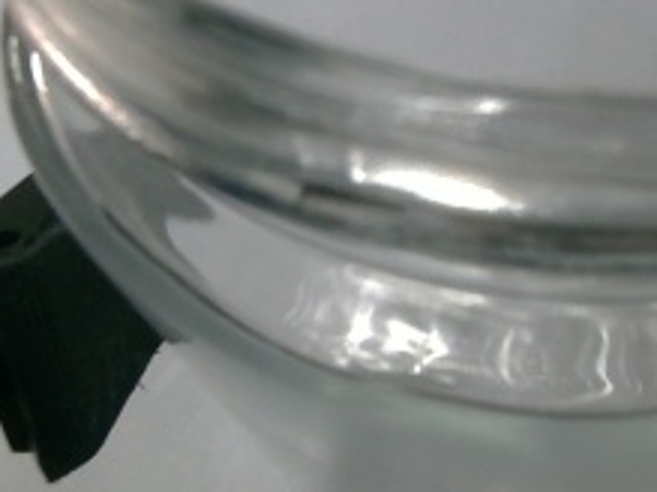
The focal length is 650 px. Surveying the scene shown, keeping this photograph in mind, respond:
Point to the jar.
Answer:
(520,217)

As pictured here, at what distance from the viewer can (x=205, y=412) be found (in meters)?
0.183

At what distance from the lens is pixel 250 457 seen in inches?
6.92

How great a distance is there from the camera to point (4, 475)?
180 mm

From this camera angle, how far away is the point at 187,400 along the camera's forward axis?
0.607ft

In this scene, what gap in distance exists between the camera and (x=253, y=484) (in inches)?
6.78

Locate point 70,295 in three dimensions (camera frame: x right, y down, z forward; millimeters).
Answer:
(-28, 5, 77)

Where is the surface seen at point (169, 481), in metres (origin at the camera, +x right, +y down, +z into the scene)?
(-0.039, 0.059, 0.175)

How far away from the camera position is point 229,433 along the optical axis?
17.9 centimetres

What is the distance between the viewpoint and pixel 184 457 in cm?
17.8

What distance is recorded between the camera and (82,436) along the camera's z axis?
3.15 inches
